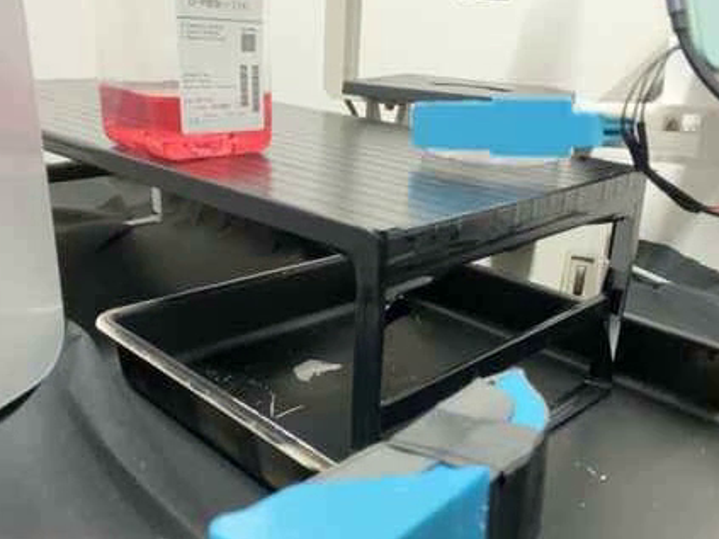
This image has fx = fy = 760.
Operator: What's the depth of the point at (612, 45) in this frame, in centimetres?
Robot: 77.4 centimetres.
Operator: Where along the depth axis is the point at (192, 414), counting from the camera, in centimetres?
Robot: 43.8 centimetres.
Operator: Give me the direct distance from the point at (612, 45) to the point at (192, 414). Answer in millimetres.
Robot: 577 millimetres.
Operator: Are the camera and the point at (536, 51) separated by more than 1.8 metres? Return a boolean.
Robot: False
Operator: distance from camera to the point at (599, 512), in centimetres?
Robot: 39.2 centimetres.
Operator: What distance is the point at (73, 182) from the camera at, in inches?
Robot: 37.0 inches.
